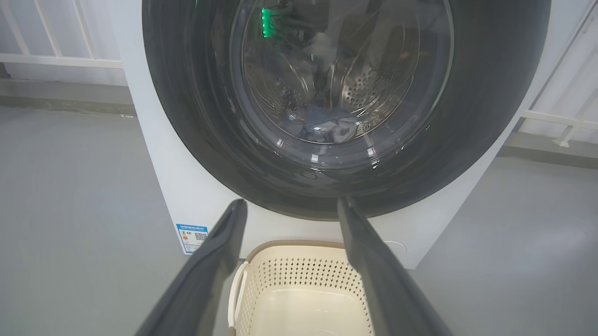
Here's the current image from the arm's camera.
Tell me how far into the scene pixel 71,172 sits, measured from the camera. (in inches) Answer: 28.9 in
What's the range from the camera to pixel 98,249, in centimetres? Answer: 53.2 cm
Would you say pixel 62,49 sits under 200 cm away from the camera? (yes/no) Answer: yes
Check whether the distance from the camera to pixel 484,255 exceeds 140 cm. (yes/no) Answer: no
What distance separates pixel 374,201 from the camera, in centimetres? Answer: 36.6 cm
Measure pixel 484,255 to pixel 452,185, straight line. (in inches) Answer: 15.3 in
